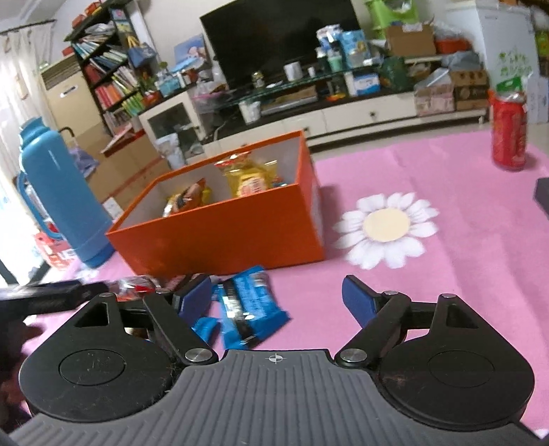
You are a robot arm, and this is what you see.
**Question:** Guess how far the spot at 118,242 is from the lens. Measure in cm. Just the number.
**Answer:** 32.8

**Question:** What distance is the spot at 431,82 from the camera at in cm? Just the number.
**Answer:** 117.3

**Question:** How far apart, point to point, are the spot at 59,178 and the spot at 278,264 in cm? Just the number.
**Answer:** 49.3

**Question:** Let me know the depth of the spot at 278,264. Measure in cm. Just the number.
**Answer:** 31.0

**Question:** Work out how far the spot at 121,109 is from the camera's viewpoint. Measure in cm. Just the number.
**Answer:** 195.2

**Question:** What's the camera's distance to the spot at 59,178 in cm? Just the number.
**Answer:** 41.2

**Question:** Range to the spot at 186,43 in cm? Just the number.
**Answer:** 179.8

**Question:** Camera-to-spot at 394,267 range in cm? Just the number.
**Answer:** 25.2

